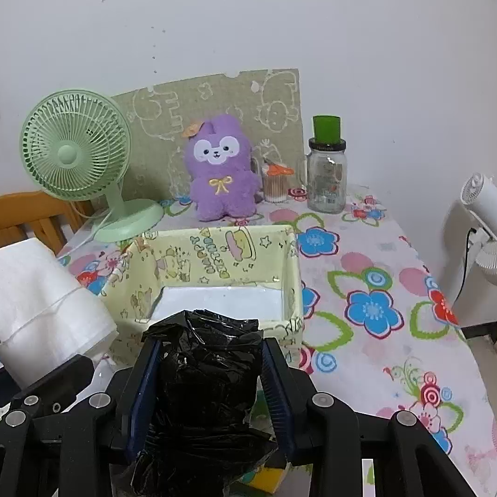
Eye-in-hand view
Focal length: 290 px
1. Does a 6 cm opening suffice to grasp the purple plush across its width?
No.
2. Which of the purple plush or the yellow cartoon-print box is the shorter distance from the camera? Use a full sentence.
When the purple plush and the yellow cartoon-print box are compared by distance to the camera, the closer is the yellow cartoon-print box.
